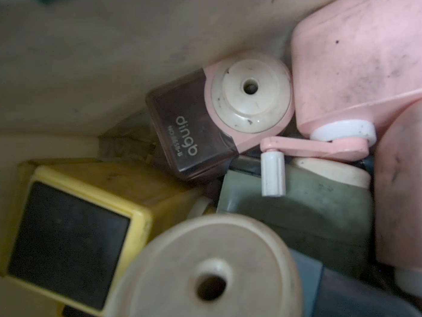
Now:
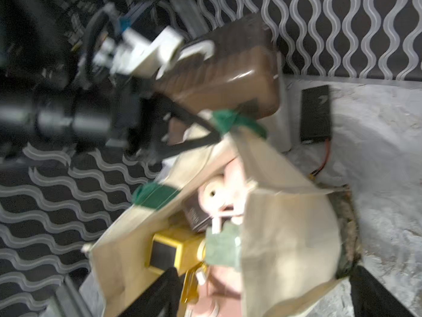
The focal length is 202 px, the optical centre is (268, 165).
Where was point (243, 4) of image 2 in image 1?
out of view
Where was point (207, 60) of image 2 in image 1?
out of view
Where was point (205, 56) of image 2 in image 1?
out of view
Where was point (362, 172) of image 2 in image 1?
out of view
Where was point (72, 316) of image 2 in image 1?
out of view
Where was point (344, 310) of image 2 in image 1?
out of view
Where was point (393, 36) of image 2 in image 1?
out of view
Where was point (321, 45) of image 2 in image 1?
out of view
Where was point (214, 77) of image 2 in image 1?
out of view
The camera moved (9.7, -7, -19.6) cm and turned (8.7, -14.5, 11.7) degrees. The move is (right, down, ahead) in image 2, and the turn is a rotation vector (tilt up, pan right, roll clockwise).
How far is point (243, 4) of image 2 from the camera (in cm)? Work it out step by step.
In image 1: out of view, so can't triangulate
Depth by eye: about 54.0 cm
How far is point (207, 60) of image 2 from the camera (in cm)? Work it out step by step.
In image 1: out of view, so can't triangulate
Depth by eye: about 37.3 cm
